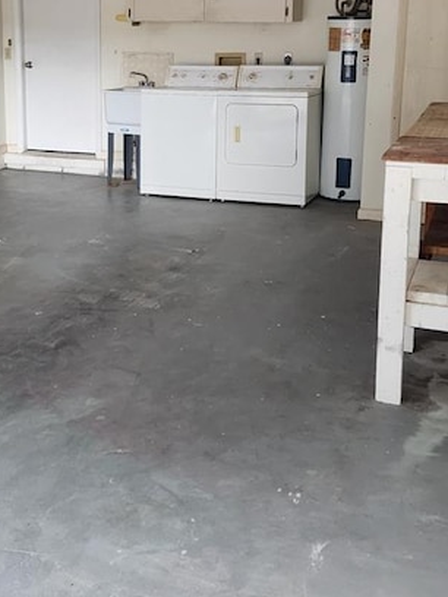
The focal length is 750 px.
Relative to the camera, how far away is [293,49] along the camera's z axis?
243 inches

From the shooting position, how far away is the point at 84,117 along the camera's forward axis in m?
6.99

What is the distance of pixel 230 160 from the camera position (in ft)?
19.3

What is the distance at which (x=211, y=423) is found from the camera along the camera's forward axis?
106 inches

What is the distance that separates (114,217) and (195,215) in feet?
1.96

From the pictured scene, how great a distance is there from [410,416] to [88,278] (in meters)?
1.97

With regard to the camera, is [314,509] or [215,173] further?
[215,173]

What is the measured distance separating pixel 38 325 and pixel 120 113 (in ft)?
10.6

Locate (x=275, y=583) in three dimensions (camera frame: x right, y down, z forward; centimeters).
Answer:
(12, 67, 197)

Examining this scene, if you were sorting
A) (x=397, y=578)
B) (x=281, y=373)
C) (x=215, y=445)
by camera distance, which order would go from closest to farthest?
(x=397, y=578) → (x=215, y=445) → (x=281, y=373)

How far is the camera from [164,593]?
1915 mm

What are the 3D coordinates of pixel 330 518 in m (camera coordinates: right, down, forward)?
(0.28, 0.59, 2.21)

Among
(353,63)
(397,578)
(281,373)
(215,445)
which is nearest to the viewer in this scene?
(397,578)

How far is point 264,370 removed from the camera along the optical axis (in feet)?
10.1

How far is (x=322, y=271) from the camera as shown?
4.34 metres

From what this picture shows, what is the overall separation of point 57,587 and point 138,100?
482 centimetres

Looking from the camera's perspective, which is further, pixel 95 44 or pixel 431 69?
pixel 95 44

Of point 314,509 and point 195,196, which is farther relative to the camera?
point 195,196

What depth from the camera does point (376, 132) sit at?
210 inches

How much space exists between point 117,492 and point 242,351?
42.7 inches

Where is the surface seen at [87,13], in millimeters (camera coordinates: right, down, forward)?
(-1275, -2656, 6674)

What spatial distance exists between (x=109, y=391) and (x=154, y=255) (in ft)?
5.80

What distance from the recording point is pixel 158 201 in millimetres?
5988
